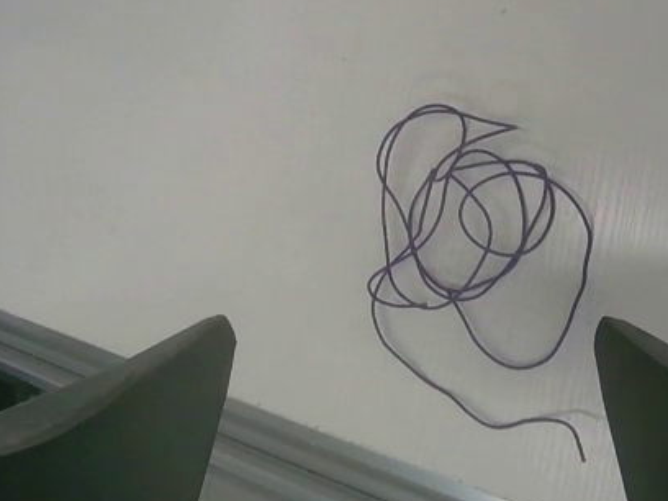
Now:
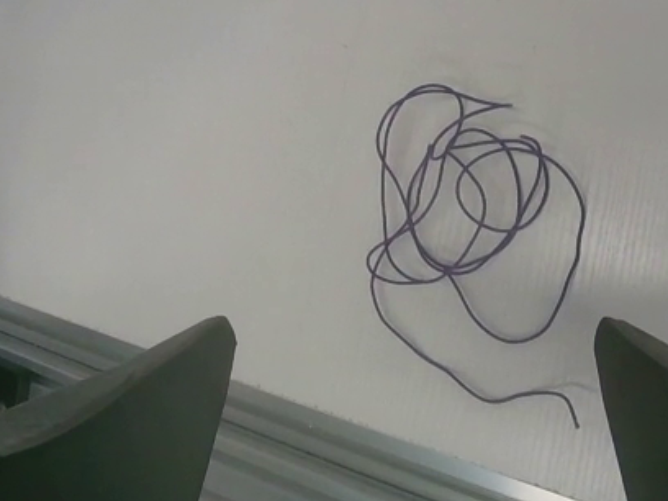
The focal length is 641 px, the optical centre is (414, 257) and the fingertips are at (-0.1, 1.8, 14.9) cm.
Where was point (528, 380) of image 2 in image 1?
[533, 407]
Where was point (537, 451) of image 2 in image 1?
[542, 477]
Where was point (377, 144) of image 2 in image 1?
[377, 166]
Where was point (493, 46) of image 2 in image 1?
[497, 64]
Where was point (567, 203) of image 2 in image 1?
[573, 227]
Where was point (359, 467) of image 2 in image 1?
[359, 485]
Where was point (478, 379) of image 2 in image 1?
[483, 404]
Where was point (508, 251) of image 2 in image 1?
[513, 276]
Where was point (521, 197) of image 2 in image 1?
[526, 221]
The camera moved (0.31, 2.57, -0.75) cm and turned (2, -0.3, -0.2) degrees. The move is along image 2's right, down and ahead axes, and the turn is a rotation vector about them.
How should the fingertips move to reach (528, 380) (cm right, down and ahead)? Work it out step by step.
In image 1: (533, 407)
Lens distortion: small
With the camera's turn undone = (533, 407) rotated by (-2, 0.3, 0.2) degrees = (537, 431)
Shift in y = 431 - 380 = 51 px
Pixels from centre = 431 - 257 = 174 px
Depth = (focal length * move down - pixels from centre * move ahead) / shift = (641 * 2.57 - 174 * (-0.75)) / 51 = (1647.37 - (-130.5)) / 51 = 1777.87 / 51 = 34.9 cm
Right of the camera = (x - centre x) * depth / focal length = (528 - 414) * 34.9 / 641 = 6.2 cm
Down from the camera = (y - centre y) * depth / focal length = (380 - 257) * 34.9 / 641 = 6.7 cm
Offset = (right, down, depth) - fingertips = (6.2, 6.7, 34.9) - (-0.1, 1.8, 14.9) = (6.3, 4.9, 20.0) cm
Between the fingers? no
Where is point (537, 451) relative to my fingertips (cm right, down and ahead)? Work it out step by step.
In image 1: (542, 477)
Lens distortion: small
With the camera's turn undone = (542, 477) rotated by (-2, 0.3, 0.2) degrees = (546, 503)
Shift in y = 503 - 451 = 52 px
Pixels from centre = 503 - 257 = 246 px
Depth = (focal length * move down - pixels from centre * move ahead) / shift = (641 * 2.57 - 246 * (-0.75)) / 52 = (1647.37 - (-184.5)) / 52 = 1831.87 / 52 = 35.2 cm
Right of the camera = (x - centre x) * depth / focal length = (537 - 414) * 35.2 / 641 = 6.8 cm
Down from the camera = (y - centre y) * depth / focal length = (451 - 257) * 35.2 / 641 = 10.7 cm
Offset = (right, down, depth) - fingertips = (6.8, 10.7, 35.2) - (-0.1, 1.8, 14.9) = (6.9, 8.9, 20.3) cm
Between the fingers? no
